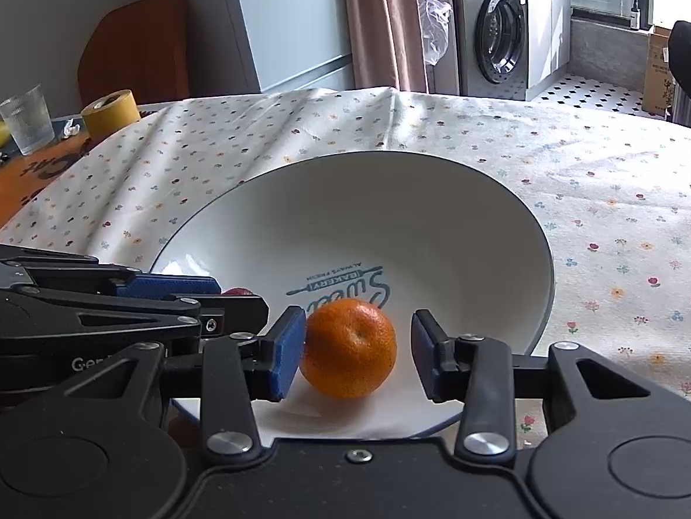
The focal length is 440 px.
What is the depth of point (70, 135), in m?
0.590
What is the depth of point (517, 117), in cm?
40.2
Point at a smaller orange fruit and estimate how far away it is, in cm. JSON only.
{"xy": [351, 351], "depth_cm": 16.6}
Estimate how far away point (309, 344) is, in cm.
17.1
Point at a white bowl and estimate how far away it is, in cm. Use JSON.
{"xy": [399, 231], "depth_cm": 26.7}
